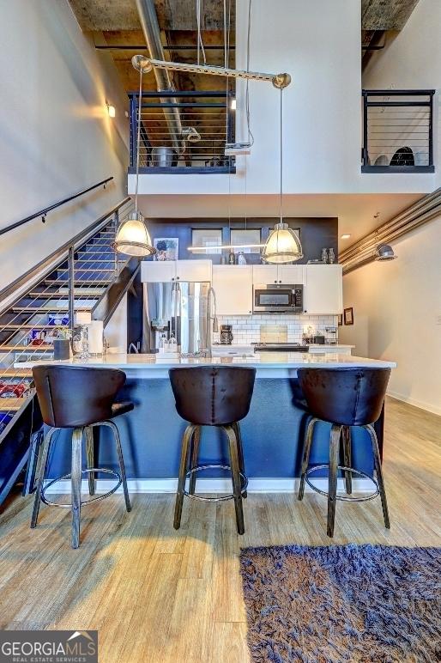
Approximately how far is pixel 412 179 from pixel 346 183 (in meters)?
0.90

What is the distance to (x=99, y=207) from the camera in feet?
19.0

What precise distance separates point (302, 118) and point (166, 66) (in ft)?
8.57

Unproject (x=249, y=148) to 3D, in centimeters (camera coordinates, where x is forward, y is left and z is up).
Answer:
(374, -34, 218)

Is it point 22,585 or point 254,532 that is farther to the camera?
point 254,532

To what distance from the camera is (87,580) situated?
150 cm

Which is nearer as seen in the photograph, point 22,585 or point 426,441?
point 22,585

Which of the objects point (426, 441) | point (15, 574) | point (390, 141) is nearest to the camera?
point (15, 574)

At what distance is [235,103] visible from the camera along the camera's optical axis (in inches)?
163

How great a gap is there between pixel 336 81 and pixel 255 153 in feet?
4.65

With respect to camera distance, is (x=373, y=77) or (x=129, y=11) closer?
(x=129, y=11)

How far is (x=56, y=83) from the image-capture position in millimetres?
4258

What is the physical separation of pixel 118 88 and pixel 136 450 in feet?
25.2

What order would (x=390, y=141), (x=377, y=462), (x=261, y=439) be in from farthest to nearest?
(x=390, y=141)
(x=261, y=439)
(x=377, y=462)

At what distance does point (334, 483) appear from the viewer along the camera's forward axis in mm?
1772

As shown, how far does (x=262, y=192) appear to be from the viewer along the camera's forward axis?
418cm

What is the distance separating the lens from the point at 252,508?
2088 mm

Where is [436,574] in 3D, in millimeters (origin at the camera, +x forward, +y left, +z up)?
(1518, -1042, -1174)

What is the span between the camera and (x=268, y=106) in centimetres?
414

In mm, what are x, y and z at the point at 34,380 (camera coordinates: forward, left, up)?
(1811, 1070, -284)

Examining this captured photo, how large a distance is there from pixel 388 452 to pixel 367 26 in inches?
245

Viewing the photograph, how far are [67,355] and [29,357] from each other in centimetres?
98

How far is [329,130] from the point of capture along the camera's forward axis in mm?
4137
